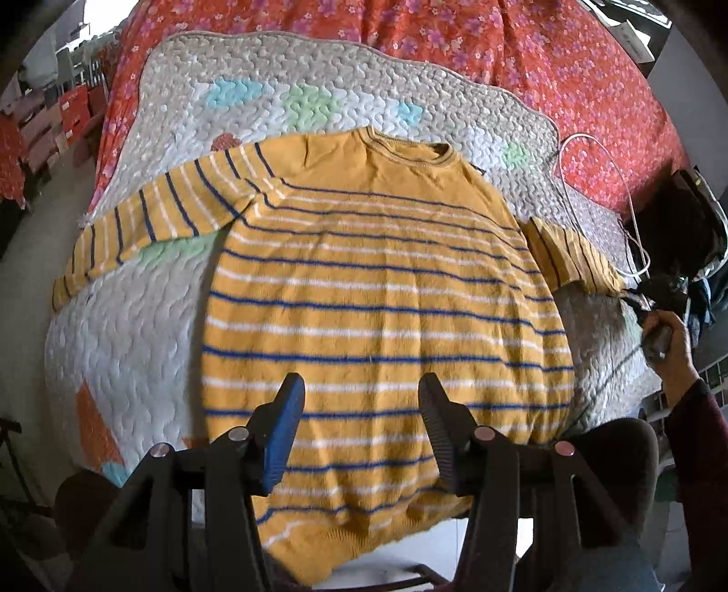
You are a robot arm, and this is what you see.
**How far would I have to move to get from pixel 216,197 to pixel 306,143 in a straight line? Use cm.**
~16.6 cm

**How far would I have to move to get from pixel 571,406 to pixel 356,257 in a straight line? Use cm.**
~38.2 cm

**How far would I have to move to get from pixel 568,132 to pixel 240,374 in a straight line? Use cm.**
~79.7 cm

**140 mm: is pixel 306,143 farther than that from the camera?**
Yes

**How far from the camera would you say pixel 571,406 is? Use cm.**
~31.3 cm

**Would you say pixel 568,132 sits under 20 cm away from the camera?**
No

